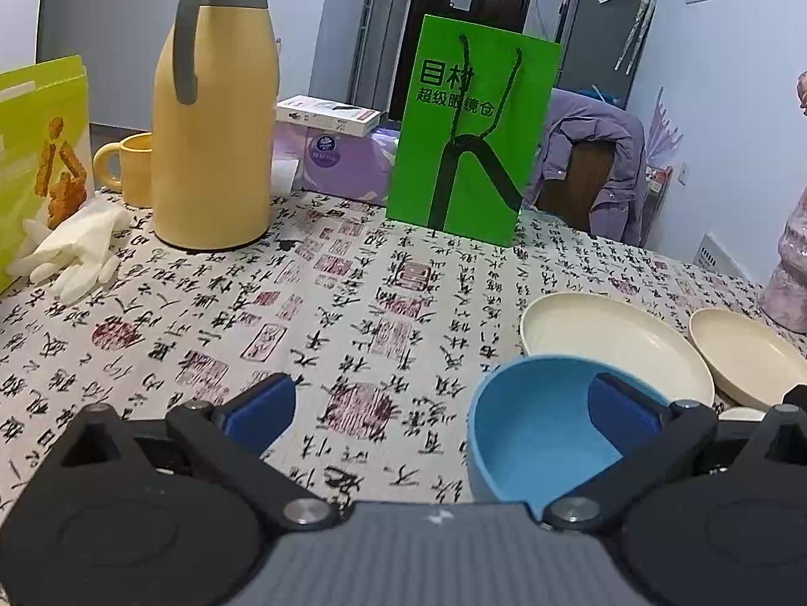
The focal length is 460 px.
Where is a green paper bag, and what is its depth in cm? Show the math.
Pixel: (480, 83)
Edge pixels: (404, 114), (536, 146)
Span in the image = √((536 − 404)² + (146 − 114)²) = 136 px
True span ≈ 17.2 cm
Depth = focal length × true span ÷ span in the image = 460 × 17.2 ÷ 136 = 58.2 cm
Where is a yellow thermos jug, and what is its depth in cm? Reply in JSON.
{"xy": [217, 63], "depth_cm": 36.3}
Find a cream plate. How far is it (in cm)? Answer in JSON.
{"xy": [606, 330], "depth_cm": 46.9}
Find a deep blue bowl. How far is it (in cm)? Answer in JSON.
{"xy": [535, 444], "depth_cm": 28.6}
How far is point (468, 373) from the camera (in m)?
0.37
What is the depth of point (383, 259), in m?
0.52
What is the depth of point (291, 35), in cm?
248.1
